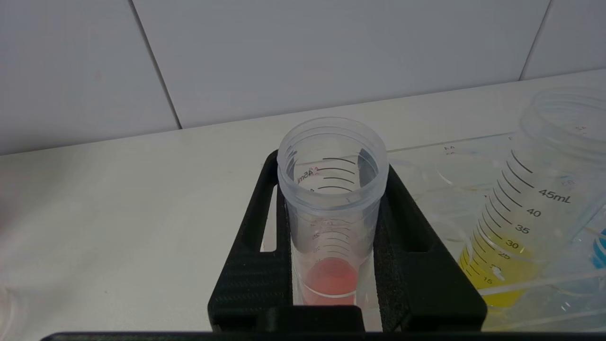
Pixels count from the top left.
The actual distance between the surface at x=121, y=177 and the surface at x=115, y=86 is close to 0.095 m.
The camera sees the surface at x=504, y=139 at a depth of 0.279 m.
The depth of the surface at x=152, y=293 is 0.197 m.
